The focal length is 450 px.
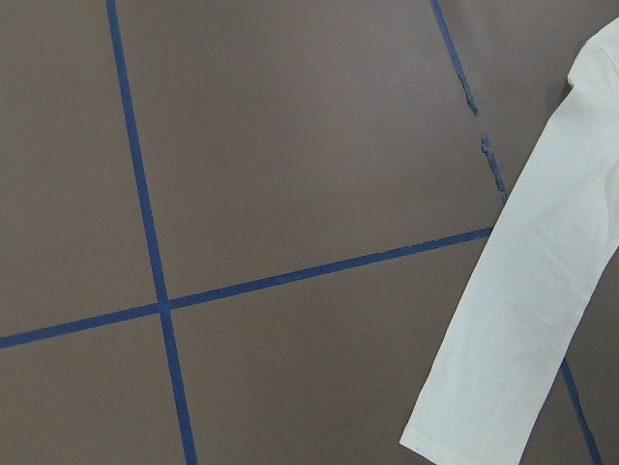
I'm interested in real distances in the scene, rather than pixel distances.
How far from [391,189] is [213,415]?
0.301 meters

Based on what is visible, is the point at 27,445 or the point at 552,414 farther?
the point at 552,414

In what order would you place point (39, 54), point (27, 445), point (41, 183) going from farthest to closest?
point (39, 54) > point (41, 183) > point (27, 445)

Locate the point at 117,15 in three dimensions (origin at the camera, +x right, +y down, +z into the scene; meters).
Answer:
(-0.220, -0.251, 0.512)

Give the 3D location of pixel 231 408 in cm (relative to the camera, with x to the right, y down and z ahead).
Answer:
(-7.5, 16.5, 42.9)

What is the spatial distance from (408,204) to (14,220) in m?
0.409

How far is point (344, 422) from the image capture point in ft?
1.448

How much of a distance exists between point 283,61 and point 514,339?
0.408m

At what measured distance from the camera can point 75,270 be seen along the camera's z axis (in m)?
0.438

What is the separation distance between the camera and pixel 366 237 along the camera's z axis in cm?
49.3

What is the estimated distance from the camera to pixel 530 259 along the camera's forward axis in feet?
1.691

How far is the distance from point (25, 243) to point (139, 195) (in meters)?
0.116

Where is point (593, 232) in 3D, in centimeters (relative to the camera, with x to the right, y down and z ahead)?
(33.9, -0.3, 53.7)

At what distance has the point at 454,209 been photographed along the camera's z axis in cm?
51.8

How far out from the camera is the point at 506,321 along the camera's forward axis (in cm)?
49.2

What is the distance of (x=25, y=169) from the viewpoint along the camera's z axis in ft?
1.488

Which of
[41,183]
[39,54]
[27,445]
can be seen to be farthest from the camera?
[39,54]

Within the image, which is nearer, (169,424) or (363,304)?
(169,424)

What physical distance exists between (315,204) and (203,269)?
138 mm

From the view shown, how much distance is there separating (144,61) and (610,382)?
2.062ft

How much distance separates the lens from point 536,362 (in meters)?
0.486

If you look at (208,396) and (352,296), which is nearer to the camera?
(208,396)

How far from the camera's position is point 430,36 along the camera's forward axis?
574 mm
